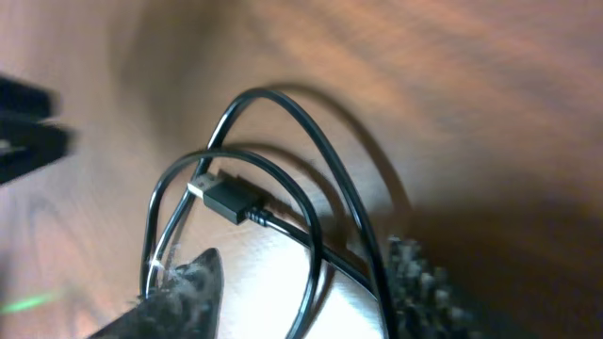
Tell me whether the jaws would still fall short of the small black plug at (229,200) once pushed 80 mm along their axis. nope
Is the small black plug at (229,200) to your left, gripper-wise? yep
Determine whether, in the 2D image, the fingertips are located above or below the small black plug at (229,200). below
